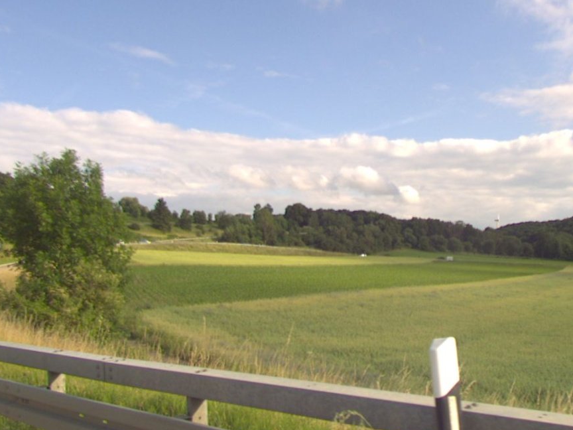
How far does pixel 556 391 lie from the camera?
2955 cm

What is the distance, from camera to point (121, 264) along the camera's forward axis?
27693 millimetres

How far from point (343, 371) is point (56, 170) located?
1697 centimetres

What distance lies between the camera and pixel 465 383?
32.4 m

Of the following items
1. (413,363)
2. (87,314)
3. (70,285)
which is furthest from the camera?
(413,363)

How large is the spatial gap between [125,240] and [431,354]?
78.3ft

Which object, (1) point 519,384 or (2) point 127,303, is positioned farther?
(1) point 519,384

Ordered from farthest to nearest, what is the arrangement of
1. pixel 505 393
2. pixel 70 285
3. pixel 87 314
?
1. pixel 505 393
2. pixel 70 285
3. pixel 87 314

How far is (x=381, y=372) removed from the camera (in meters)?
36.3

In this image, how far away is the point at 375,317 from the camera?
206 feet

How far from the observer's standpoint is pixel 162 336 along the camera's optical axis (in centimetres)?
4498

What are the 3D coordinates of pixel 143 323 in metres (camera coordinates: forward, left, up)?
(50.14, 10.58, -7.91)

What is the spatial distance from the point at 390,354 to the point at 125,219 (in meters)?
21.7

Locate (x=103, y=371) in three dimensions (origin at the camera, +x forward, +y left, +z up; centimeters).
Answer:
(1360, 369, -309)

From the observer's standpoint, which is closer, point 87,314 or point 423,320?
point 87,314

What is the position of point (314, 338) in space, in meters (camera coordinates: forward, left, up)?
(48.42, -2.07, -8.89)

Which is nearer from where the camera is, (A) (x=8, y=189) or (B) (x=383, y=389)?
(A) (x=8, y=189)

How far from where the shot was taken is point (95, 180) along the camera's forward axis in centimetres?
2773

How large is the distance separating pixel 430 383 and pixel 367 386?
4.56 metres

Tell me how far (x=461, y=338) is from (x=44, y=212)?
36.8 metres

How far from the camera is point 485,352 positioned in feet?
145

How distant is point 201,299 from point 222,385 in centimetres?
4546

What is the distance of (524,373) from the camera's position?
34.9 m
